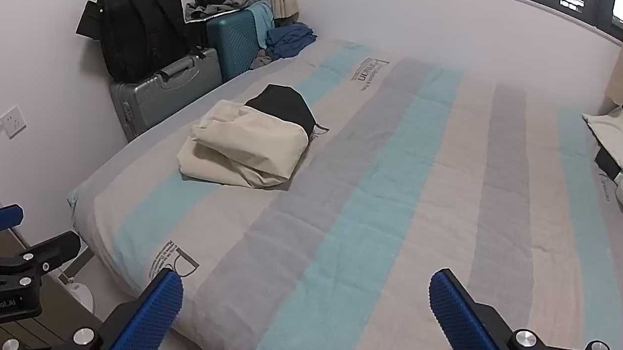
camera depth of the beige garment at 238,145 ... 65.2 cm
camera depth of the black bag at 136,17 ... 85.6 cm
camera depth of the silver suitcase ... 97.3 cm
